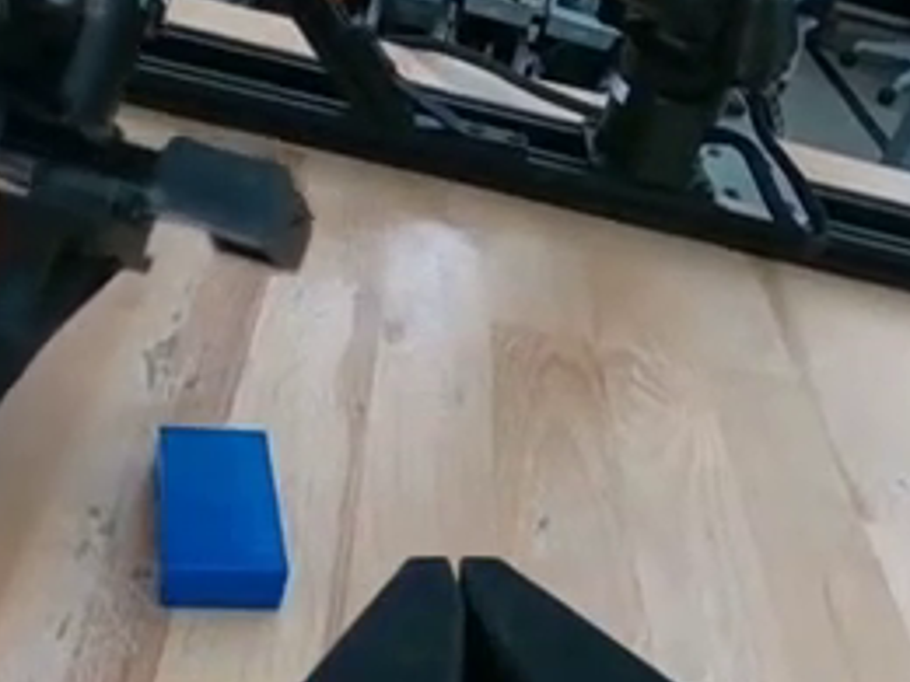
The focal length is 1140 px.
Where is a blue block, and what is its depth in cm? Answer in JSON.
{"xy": [222, 561], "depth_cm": 30.7}
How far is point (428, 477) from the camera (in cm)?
38.2
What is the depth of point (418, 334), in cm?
45.5
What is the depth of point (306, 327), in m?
0.439
